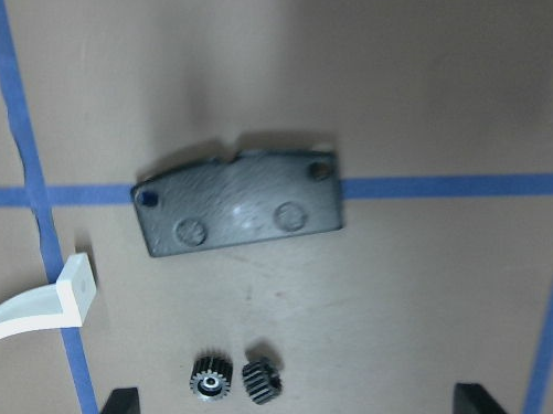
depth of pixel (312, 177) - 21 centimeters
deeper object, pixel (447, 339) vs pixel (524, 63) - pixel (447, 339)
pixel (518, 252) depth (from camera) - 24 centimeters
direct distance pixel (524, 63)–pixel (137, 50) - 15 centimeters
